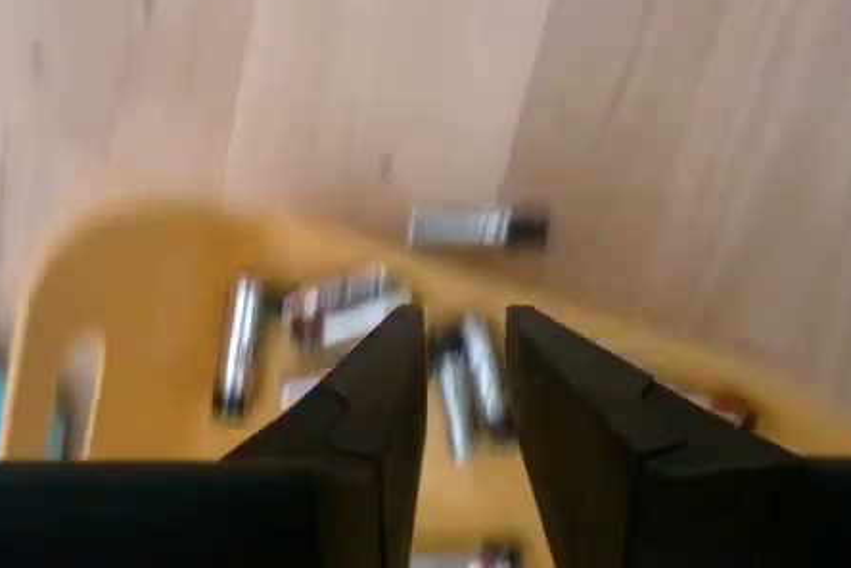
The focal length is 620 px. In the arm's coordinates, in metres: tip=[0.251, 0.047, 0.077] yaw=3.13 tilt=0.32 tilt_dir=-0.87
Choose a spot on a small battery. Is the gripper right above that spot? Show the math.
Small battery: pixel (512, 229)
Spot straight below the gripper: (511, 259)
Gap right in the picture ≈ 0.001 m
Gap up in the picture ≈ 0.010 m
Picture right, in the arm's axes = (cos(yaw), sin(yaw)) = (cos(3.13), sin(3.13)) = (-1.000, 0.012)
Picture up, in the arm's axes = (-sin(yaw), cos(yaw)) = (-0.012, -1.000)
Move = gap right × picture right + gap up × picture up = 0.001 × (-1.000, 0.012) + 0.010 × (-0.012, -1.000) = (-0.001, -0.010) m
New position = tip + move = (0.251, 0.047) + (-0.001, -0.010) = (0.250, 0.037) m
Distance to move = √((-0.001)² + (-0.010)²) = 0.010 m
Lined up (within 0.02 m)? 0.010 < 0.02, so yes
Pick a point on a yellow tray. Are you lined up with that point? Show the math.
Yellow tray: pixel (137, 273)
Spot straight below the gripper: (511, 259)
Gap right in the picture ≈ -0.108 m
Gap up in the picture ≈ -0.001 m
Picture right, in the arm's axes = (cos(yaw), sin(yaw)) = (cos(3.13), sin(3.13)) = (-1.000, 0.012)
Picture up, in the arm's axes = (-sin(yaw), cos(yaw)) = (-0.012, -1.000)
Move = gap right × picture right + gap up × picture up = -0.108 × (-1.000, 0.012) + (-0.001) × (-0.012, -1.000) = (0.108, 0.000) m
New position = tip + move = (0.251, 0.047) + (0.108, 0.000) = (0.359, 0.047) m
Distance to move = √(0.108² + 0.000²) = 0.108 m
Lined up (within 0.02 m)? 0.108 ≥ 0.02, so no
